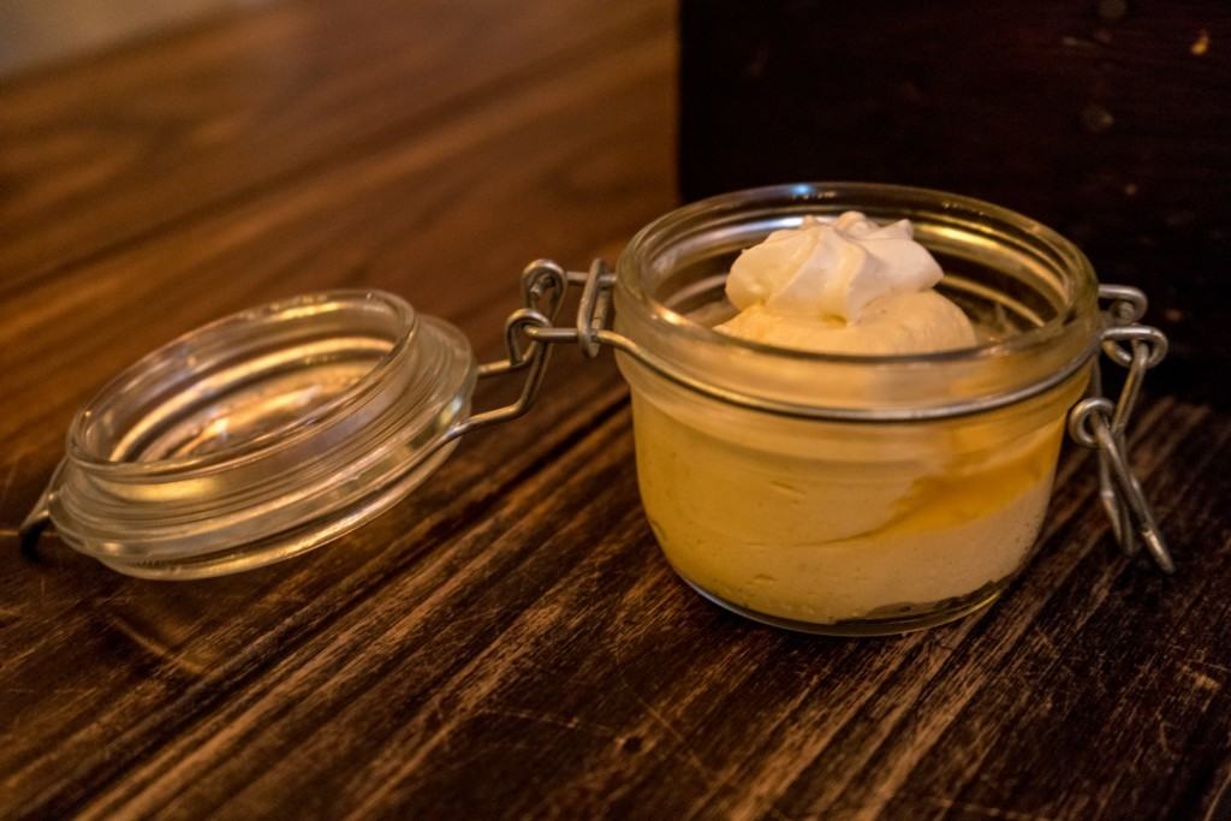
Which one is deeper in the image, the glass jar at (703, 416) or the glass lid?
The glass lid
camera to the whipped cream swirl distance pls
30.5 centimeters
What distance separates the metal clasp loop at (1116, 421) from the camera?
31.6 centimeters
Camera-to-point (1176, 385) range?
37.8 centimeters
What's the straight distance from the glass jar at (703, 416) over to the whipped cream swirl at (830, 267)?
3.4 centimeters
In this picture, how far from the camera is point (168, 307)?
43.4 centimeters
